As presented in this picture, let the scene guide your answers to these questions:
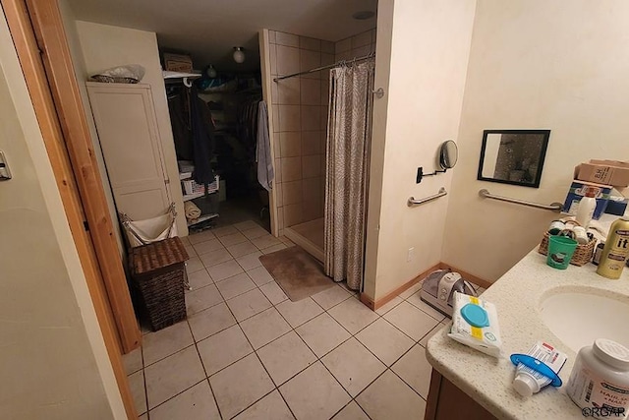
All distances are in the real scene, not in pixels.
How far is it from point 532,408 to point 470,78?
2.11 m

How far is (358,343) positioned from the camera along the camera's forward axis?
5.45 feet

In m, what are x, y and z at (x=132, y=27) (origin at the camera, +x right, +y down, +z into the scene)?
(-1.69, -1.69, 2.33)

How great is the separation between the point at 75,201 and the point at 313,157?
2492 millimetres

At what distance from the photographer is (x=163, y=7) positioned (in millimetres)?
1932

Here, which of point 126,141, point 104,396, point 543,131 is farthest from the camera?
point 126,141

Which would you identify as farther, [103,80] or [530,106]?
[103,80]

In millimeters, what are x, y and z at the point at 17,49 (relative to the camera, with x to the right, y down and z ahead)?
(-726, -391, 616)

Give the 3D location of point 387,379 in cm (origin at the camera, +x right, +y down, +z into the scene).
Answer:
(41, 95, 142)

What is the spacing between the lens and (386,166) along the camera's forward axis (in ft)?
5.33

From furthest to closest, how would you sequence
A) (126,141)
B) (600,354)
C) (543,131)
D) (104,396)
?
1. (126,141)
2. (543,131)
3. (104,396)
4. (600,354)

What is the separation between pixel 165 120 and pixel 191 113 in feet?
1.03

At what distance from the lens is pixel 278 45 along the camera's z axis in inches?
104

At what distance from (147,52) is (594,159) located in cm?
364

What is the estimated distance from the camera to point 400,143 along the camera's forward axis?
5.41 ft

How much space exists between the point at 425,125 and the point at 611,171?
952mm

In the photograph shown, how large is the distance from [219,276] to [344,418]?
1588 mm

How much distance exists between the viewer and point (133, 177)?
2469mm

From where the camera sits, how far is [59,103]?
1.17 m

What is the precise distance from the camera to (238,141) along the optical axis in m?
4.51

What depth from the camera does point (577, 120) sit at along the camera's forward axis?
152 cm

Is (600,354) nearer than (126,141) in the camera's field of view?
Yes

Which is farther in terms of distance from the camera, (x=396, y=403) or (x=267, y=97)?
(x=267, y=97)
